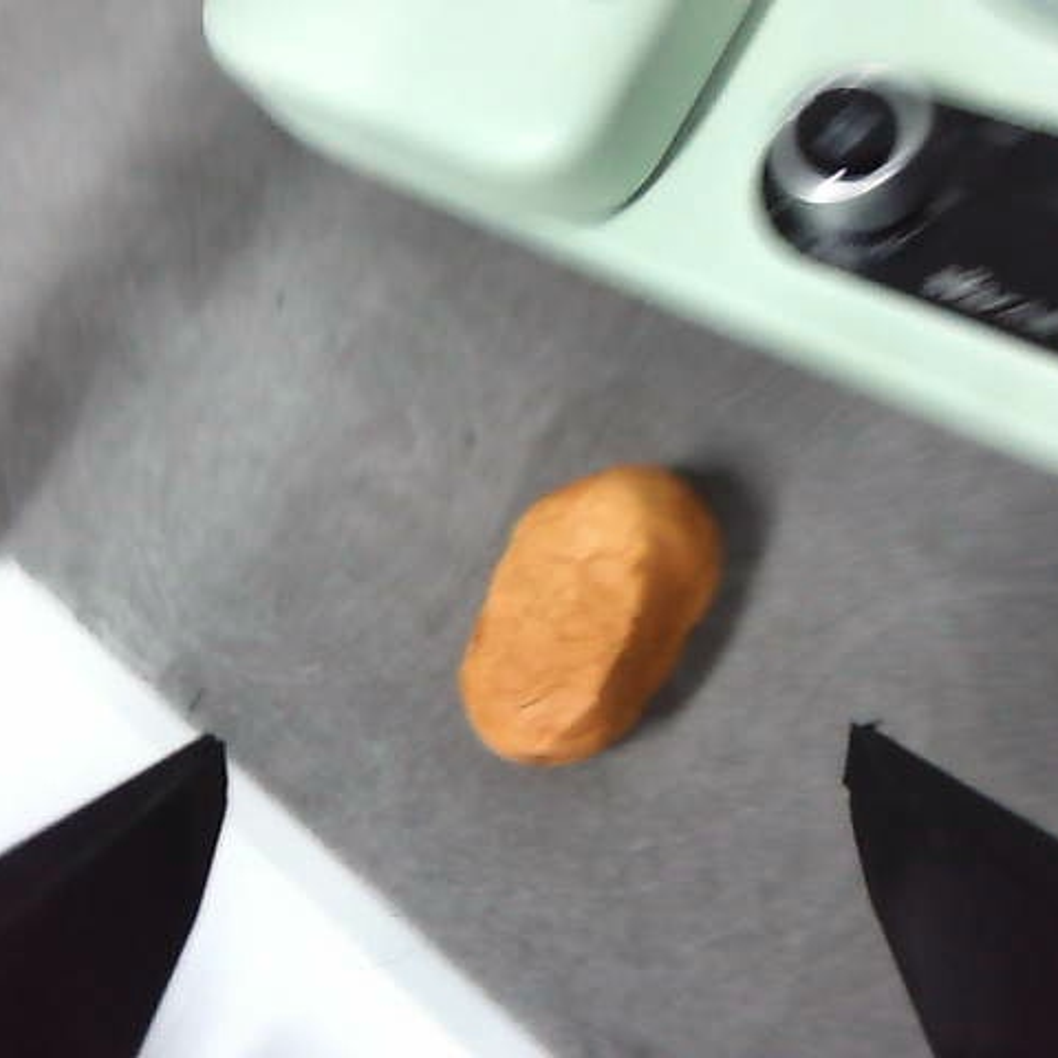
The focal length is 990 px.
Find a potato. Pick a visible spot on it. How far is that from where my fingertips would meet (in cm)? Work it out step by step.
Where the fingertips would meet: pixel (543, 764), depth: about 12.3 cm
Potato: pixel (602, 583), depth: about 26.0 cm
Forward = object depth - fingertip depth = 26.0 - 12.3 = 13.7 cm
Right of the fingertips: about 1.7 cm
Down from the fingertips: about -1.5 cm
Total distance = sqrt(forward^2 + right^2 + down^2) = sqrt(13.7^2 + 1.7^2 + (-1.5)^2) = 13.9 cm
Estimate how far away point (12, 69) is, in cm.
50.0
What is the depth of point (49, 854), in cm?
9.1
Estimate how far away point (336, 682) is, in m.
0.344
